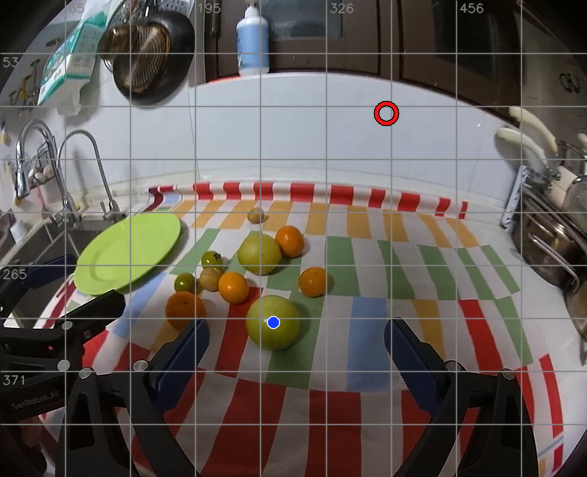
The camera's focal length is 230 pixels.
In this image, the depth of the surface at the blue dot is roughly 177 mm.
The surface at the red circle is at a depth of 321 mm.
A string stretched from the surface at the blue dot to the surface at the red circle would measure 377 mm.
